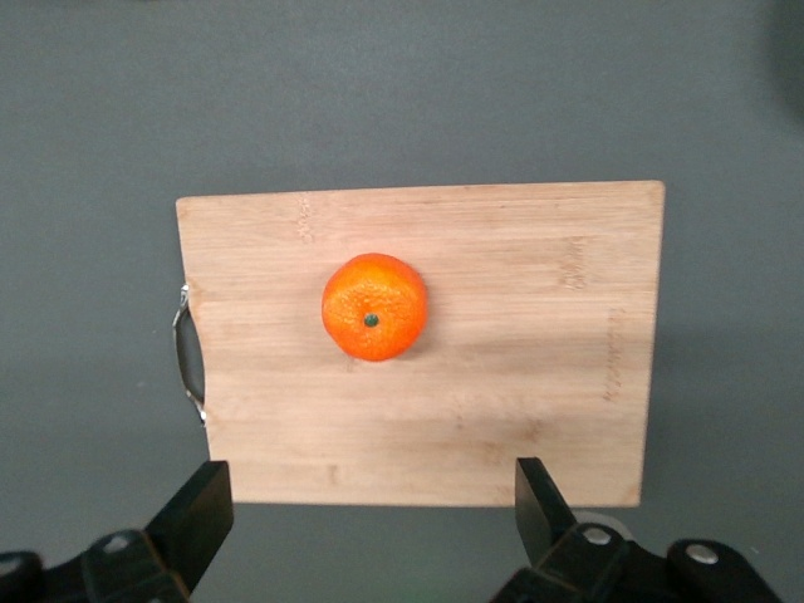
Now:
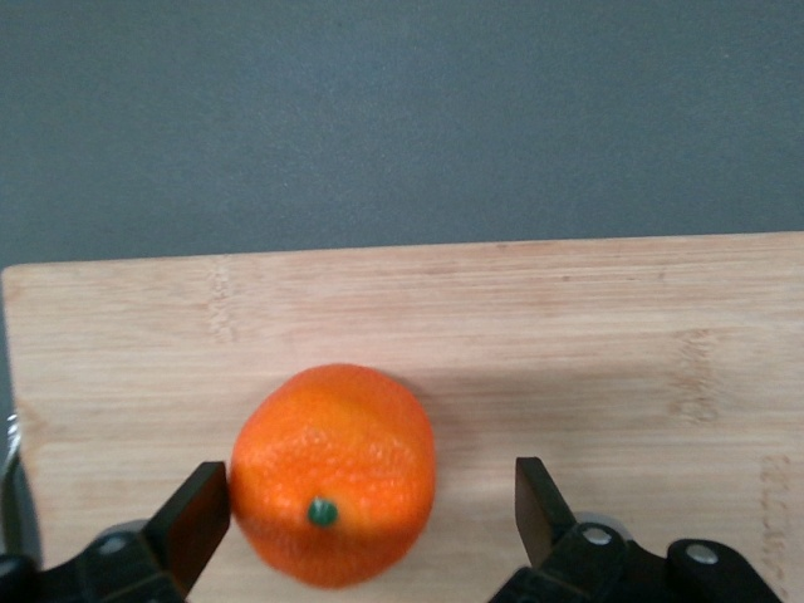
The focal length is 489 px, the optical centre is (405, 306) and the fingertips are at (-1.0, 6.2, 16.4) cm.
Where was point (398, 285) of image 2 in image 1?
[407, 210]
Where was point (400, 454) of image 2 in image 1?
[408, 293]
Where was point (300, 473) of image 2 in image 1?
[360, 301]
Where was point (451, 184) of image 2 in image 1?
[439, 149]
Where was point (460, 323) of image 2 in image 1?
[442, 232]
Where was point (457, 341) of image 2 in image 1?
[441, 242]
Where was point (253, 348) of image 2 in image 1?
[324, 246]
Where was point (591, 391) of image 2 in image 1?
[515, 271]
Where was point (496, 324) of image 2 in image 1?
[463, 233]
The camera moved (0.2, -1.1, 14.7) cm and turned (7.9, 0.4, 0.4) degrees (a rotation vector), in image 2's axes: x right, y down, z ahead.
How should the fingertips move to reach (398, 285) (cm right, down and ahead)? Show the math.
Same point in image 1: (407, 210)
Lens distortion: small
With the camera's turn undone = (407, 210) rotated by (-7.9, -0.4, -0.4) degrees = (403, 279)
Disparity in y = 279 - 285 = -6 px, too small to triangulate
Depth ~ 18.8 cm
Right of the camera = (x - centre x) * depth / focal length = (398 - 405) * 18.8 / 489 = -0.3 cm
Down from the camera = (y - centre y) * depth / focal length = (285 - 306) * 18.8 / 489 = -0.8 cm
From the fingertips = (right, down, depth) - fingertips = (-0.3, -0.8, 18.8) - (-1.0, 6.2, 16.4) = (0.7, -7.0, 2.4) cm
Between the fingers? no
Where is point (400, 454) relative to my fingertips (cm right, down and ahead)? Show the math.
Same point in image 1: (408, 293)
Lens distortion: small
With the camera's turn undone = (408, 293) rotated by (-7.9, -0.4, -0.4) degrees = (405, 361)
Disparity in y = 361 - 454 = -93 px
Pixels from centre = 361 - 306 = 55 px
Depth = (focal length * move down - pixels from centre * move ahead) / disparity = (489 * (-1.1) - 55 * 14.7) / (-93) = (-537.9 - 808.5) / (-93) = -1346.4 / (-93) = 14.5 cm
Right of the camera = (x - centre x) * depth / focal length = (400 - 405) * 14.5 / 489 = -0.1 cm
Down from the camera = (y - centre y) * depth / focal length = (454 - 306) * 14.5 / 489 = 4.4 cm
From the fingertips = (right, down, depth) - fingertips = (-0.1, 4.4, 14.5) - (-1.0, 6.2, 16.4) = (0.9, -1.8, -1.9) cm
Between the fingers? no
